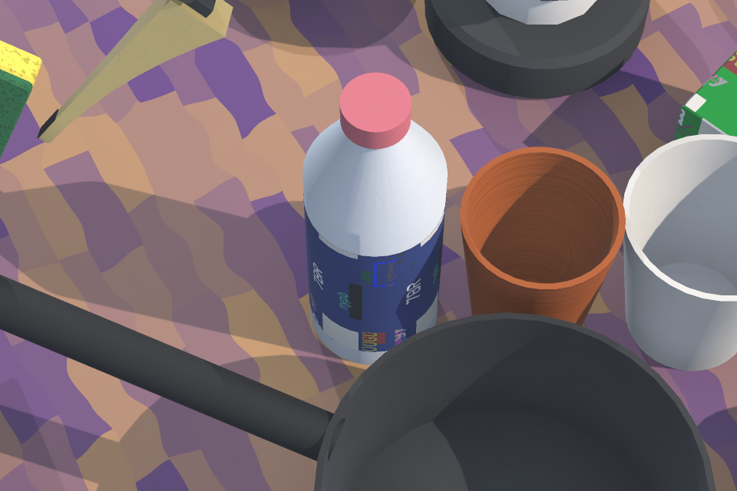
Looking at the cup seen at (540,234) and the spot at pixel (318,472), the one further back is the cup seen at (540,234).
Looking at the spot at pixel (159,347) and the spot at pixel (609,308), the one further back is the spot at pixel (609,308).
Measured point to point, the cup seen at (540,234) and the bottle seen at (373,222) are 132 mm apart.
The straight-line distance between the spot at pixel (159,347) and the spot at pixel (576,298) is 189 mm.
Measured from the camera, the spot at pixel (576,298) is 836 mm away.
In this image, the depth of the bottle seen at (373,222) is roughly 799 mm.
